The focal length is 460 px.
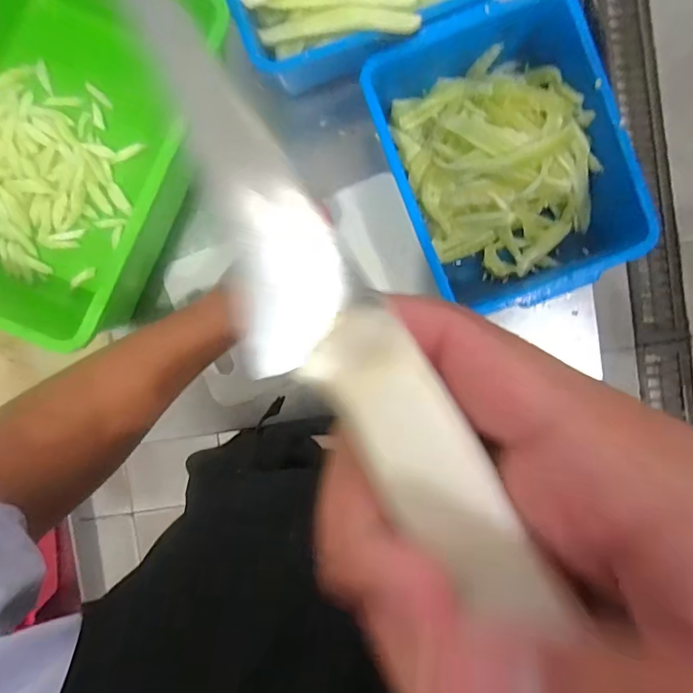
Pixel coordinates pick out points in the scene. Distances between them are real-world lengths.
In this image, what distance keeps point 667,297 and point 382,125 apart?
1.368 metres

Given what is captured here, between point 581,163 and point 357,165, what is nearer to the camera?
point 581,163

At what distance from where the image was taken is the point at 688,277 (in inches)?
59.13

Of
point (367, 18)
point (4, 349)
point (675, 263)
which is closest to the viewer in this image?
point (367, 18)

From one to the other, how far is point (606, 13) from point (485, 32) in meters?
1.265

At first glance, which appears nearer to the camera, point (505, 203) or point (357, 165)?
point (505, 203)

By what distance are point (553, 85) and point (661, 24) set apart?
1.369 m

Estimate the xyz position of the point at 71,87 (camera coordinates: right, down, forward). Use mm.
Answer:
(-385, -364, 671)

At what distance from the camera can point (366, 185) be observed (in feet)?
1.887

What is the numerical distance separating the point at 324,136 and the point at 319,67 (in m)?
0.085

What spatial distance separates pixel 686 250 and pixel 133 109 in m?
1.630

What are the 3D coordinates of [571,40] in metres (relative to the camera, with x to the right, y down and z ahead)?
(0.239, -0.324, 0.488)

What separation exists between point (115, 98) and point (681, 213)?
64.00 inches

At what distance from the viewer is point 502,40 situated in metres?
0.525

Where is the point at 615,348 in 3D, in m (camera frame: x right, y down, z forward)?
(0.816, 0.005, 1.378)

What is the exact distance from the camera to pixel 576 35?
18.88 inches

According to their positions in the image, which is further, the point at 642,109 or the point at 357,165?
the point at 642,109

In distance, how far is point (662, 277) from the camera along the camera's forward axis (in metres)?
1.444

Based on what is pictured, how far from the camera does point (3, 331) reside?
1.942 ft

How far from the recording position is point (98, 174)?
0.568 m

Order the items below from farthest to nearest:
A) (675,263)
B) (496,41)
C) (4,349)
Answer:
(675,263)
(4,349)
(496,41)

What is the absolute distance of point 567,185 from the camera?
510mm

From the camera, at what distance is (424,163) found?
55.3cm
